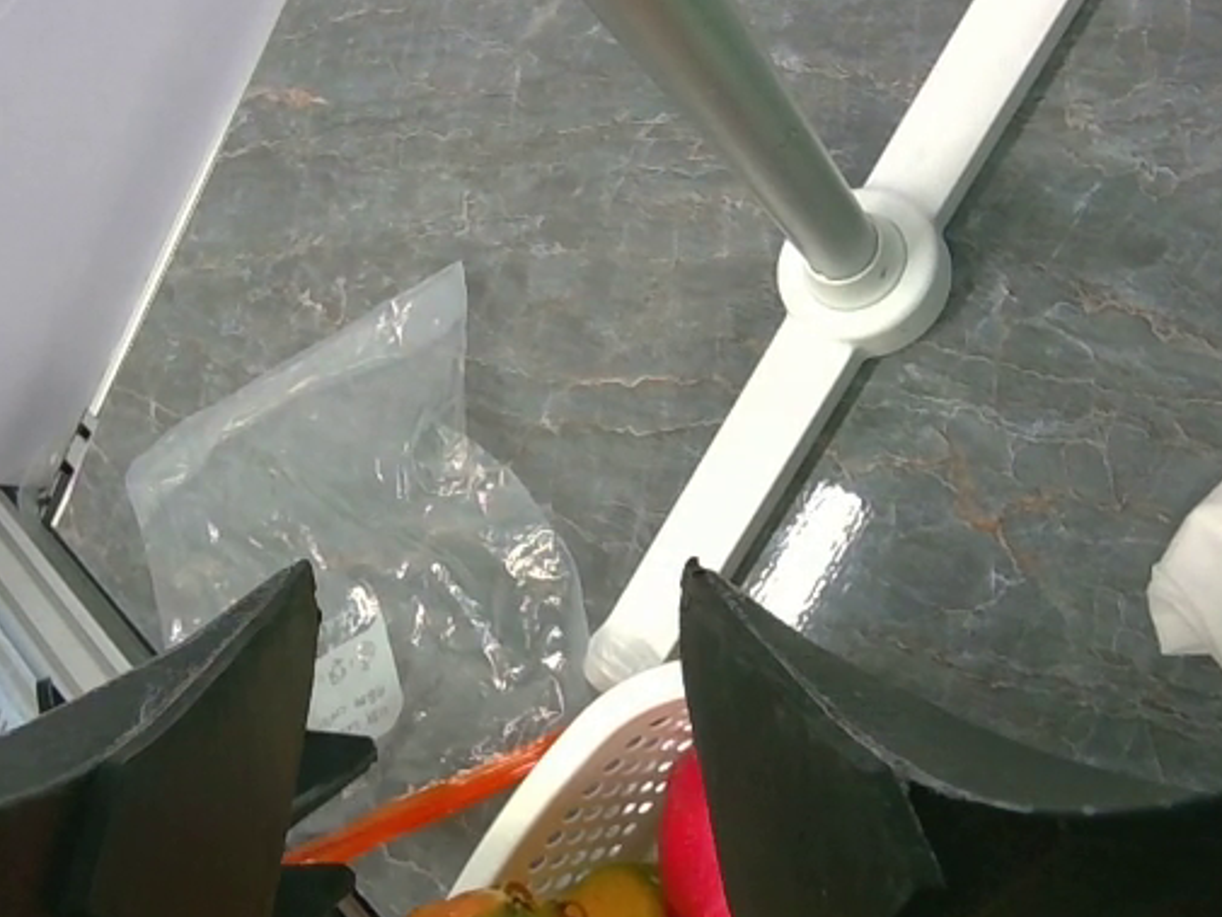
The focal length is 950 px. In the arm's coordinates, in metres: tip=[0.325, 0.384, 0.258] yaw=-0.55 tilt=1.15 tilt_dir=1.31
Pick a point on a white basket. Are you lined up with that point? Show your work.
White basket: at (586, 806)
Where the gripper would land if lowered vertically: (851, 621)
Offset right in the image: about -0.077 m
Offset up in the image: about -0.062 m
Image right, in the arm's axes = (cos(yaw), sin(yaw)) = (cos(-0.55), sin(-0.55)) = (0.853, -0.523)
Image up, in the arm's axes = (-sin(yaw), cos(yaw)) = (0.523, 0.853)
Move = offset right * image right + offset up * image up = -0.077 * (0.853, -0.523) + (-0.062) * (0.523, 0.853) = (-0.098, -0.013) m
Target = tip + move = (0.325, 0.384) + (-0.098, -0.013) = (0.227, 0.371) m
Distance to move = sqrt((-0.098)^2 + (-0.013)^2) = 0.099 m
Lined up (within 0.02 m)? 0.099 >= 0.02, so no
